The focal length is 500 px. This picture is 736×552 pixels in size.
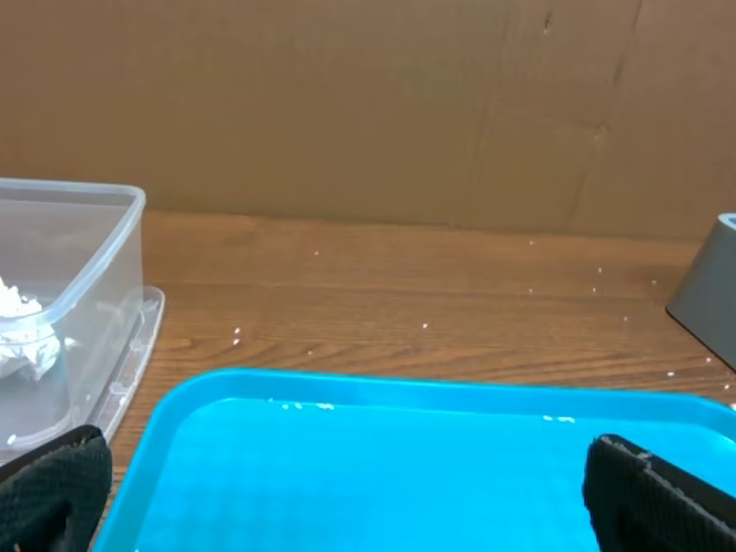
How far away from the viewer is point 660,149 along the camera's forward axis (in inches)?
24.36

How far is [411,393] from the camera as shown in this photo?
347 millimetres

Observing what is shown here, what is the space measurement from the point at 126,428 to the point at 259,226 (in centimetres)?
32.0

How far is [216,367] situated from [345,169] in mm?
309

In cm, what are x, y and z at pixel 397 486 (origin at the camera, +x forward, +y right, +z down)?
(28.9, 1.7, 12.3)

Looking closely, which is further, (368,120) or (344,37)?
(368,120)

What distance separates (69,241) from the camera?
1.261ft

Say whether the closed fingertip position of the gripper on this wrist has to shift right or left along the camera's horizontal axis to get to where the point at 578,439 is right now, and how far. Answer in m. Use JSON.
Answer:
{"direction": "right", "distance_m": 0.147}

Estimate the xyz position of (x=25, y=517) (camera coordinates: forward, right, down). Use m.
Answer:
(0.070, -0.050, 0.035)

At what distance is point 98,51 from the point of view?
1.641ft

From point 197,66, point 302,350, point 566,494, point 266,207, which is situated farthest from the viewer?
point 266,207

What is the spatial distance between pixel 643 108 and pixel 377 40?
1.059 ft

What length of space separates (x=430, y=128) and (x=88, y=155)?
0.39m

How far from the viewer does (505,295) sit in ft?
1.66

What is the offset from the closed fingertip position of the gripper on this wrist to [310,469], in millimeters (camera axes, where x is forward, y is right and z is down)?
(196, -30, 80)

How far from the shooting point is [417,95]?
55.6cm

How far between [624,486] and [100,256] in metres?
0.28

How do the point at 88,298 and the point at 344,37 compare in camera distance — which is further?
the point at 344,37

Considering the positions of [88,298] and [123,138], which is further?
[123,138]

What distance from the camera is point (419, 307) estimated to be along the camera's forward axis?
468 millimetres

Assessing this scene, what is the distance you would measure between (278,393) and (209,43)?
37.7 centimetres

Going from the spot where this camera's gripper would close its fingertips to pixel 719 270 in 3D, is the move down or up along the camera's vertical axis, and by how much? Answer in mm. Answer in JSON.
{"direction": "up", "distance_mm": 39}

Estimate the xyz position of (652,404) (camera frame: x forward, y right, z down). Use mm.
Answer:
(361, 204, 92)

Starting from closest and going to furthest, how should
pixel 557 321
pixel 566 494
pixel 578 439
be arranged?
pixel 566 494
pixel 578 439
pixel 557 321

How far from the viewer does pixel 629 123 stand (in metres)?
0.60

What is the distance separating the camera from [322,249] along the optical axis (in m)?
0.55

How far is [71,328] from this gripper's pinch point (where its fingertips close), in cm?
21.9
